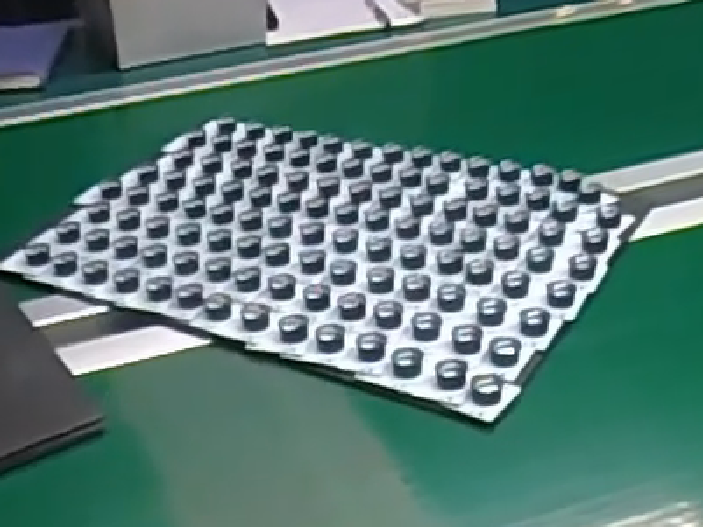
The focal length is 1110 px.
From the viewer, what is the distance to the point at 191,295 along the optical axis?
0.873 meters

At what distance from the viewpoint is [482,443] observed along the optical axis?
73.5 centimetres

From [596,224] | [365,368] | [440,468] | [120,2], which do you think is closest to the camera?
[440,468]

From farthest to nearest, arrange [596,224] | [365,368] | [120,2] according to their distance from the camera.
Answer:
[120,2]
[596,224]
[365,368]

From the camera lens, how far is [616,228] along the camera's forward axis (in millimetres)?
941

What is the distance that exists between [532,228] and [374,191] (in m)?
0.154

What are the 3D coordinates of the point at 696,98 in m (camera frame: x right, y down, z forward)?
(0.407, -0.193, 1.369)

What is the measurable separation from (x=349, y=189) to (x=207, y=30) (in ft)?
1.517

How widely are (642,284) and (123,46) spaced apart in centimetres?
67.6

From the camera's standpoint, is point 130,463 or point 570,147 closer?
point 130,463

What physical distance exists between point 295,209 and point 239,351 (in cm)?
21.2

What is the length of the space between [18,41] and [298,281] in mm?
707

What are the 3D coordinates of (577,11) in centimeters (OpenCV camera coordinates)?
(28.0, -31.4, 144.6)

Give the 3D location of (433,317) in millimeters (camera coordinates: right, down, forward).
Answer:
(60, 42, 834)

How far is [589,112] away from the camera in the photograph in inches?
56.29

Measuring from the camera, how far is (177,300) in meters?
0.871

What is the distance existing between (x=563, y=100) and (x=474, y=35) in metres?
0.140

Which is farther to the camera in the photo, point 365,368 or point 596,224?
point 596,224

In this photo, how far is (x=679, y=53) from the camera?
1.376 metres

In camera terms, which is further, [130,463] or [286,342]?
[286,342]

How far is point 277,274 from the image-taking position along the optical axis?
0.895 metres

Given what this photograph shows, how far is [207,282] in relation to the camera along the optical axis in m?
0.887

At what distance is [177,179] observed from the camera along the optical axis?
1.060 metres
